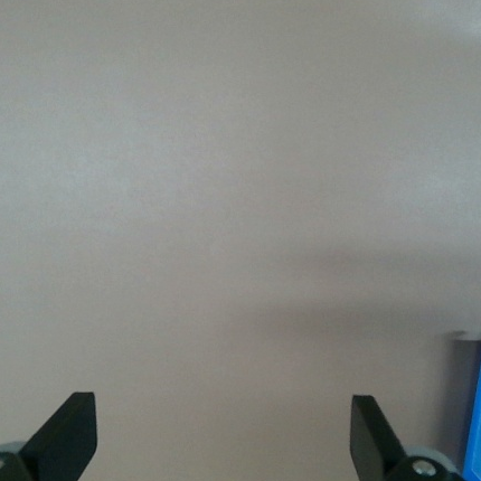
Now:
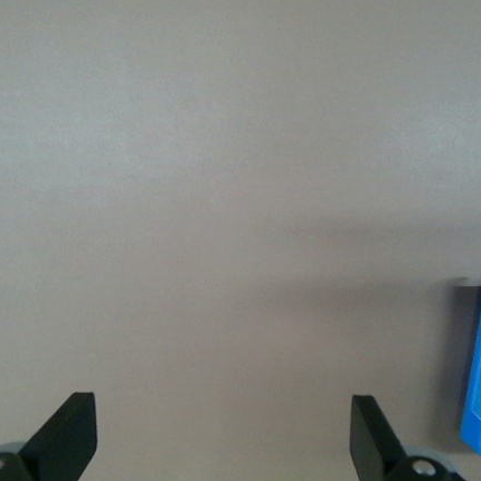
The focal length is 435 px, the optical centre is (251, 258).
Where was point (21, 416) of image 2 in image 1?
hidden
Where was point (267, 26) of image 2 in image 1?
[273, 79]
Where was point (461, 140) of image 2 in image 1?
[460, 195]
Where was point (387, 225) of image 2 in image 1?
[386, 276]
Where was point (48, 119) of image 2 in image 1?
[51, 159]
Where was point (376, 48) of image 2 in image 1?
[378, 104]
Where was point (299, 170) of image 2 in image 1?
[299, 219]
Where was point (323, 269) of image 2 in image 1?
[321, 318]
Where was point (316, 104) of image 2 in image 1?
[318, 155]
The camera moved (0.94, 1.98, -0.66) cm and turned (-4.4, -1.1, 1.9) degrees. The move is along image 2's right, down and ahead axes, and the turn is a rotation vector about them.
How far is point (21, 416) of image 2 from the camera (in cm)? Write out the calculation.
Same point in image 1: hidden, so can't triangulate
Depth by eye ≈ 65.8 cm
